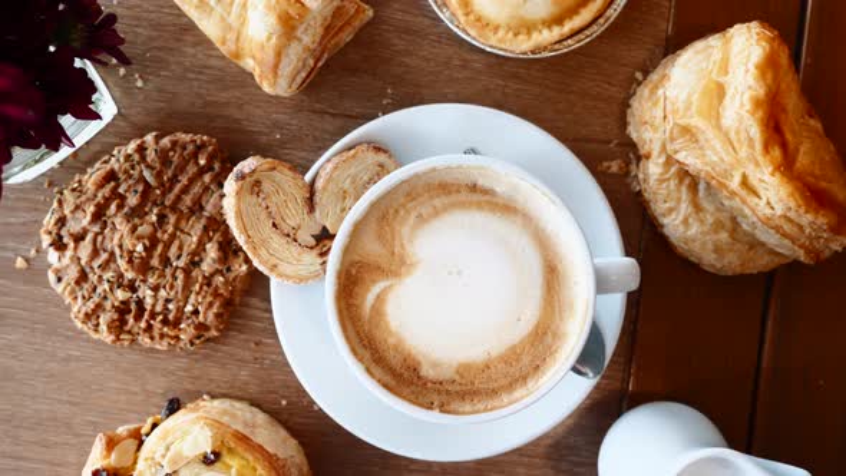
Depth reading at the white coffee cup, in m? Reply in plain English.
0.524 m.
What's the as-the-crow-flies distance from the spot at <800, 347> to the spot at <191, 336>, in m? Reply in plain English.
approx 0.276 m
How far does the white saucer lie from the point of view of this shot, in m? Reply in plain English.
I'd say 0.579 m.
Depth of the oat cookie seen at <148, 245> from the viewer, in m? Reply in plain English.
The camera is 0.603 m from the oat cookie seen at <148, 245>.
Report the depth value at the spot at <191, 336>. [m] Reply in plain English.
0.605 m or so.
